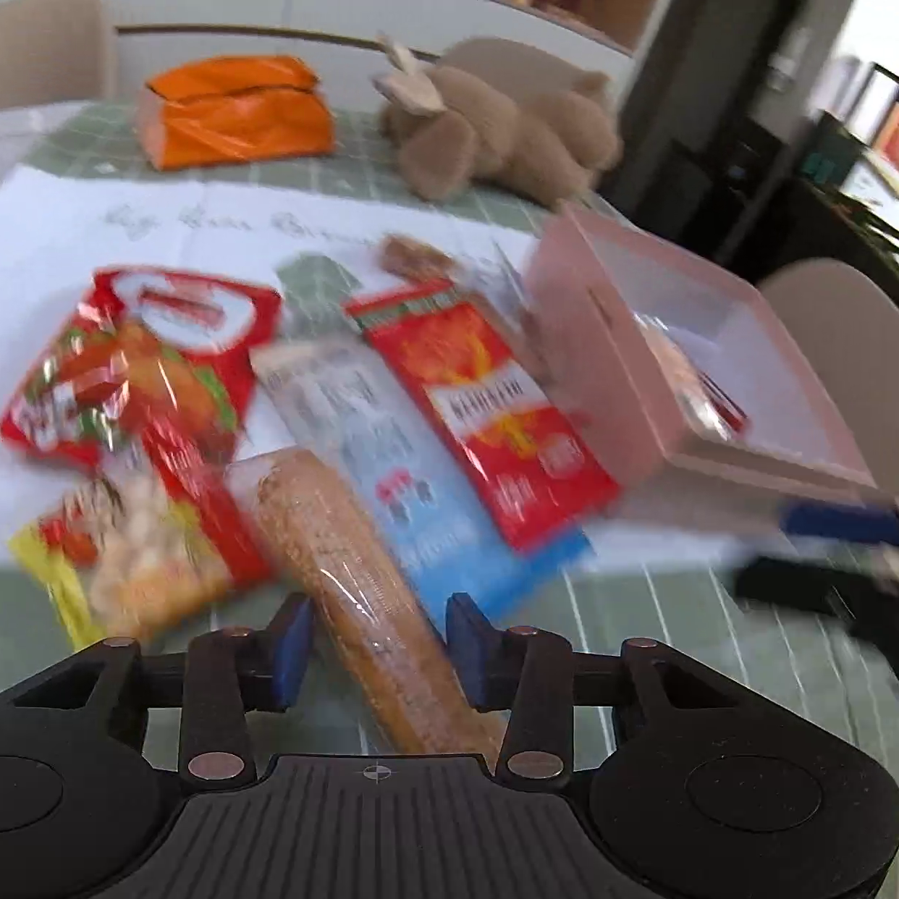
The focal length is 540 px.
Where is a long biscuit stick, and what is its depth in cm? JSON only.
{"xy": [352, 587], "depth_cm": 14.9}
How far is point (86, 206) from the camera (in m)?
0.295
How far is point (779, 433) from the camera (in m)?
0.317
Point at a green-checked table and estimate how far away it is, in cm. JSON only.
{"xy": [681, 611], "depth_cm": 22.4}
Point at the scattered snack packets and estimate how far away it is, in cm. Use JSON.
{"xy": [488, 412], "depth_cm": 22.4}
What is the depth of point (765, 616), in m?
0.236
